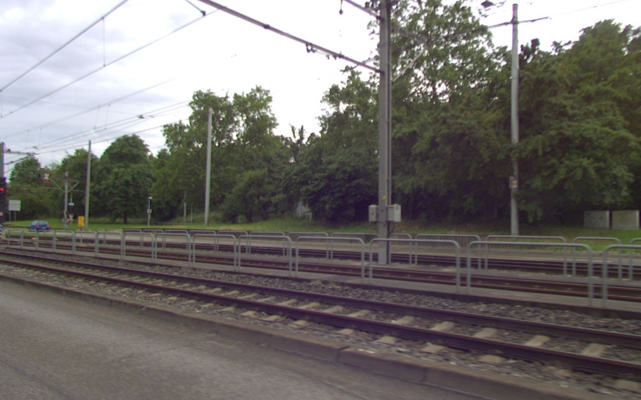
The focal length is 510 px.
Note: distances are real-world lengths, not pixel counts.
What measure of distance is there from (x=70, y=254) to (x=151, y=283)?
10922 millimetres

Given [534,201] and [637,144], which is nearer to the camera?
[637,144]

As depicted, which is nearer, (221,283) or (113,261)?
(221,283)

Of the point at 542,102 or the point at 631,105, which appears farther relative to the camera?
the point at 631,105

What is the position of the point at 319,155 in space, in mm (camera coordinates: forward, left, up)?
(35967, 79, 3084)

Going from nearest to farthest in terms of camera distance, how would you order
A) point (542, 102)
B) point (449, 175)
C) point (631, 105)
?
point (542, 102)
point (449, 175)
point (631, 105)

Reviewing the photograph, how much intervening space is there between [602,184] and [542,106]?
15.3 feet

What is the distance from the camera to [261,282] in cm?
1070

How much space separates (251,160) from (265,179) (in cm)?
677

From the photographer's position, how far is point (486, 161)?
26384 millimetres

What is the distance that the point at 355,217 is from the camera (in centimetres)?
3535

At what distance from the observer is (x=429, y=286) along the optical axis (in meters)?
9.09

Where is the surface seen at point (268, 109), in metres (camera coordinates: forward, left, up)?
(59.68, 6.11, 10.31)

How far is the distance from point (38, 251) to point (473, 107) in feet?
71.9

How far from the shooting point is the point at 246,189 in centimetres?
4536

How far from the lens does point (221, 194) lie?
53929 mm

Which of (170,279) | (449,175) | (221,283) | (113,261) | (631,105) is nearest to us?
(221,283)

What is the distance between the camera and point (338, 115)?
147 ft

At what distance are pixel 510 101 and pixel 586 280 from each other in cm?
1655

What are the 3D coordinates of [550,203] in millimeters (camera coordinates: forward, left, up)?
(27839, -12676, -201)

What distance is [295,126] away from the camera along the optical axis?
42319mm

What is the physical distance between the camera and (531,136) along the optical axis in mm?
24598

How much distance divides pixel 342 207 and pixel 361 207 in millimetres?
1332
